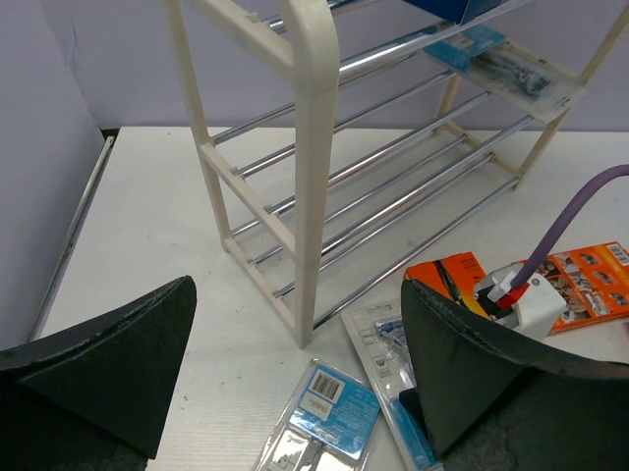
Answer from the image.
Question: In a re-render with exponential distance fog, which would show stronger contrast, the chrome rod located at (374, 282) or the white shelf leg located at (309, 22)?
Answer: The white shelf leg

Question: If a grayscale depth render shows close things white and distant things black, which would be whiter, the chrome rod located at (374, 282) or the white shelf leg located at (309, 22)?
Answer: The white shelf leg

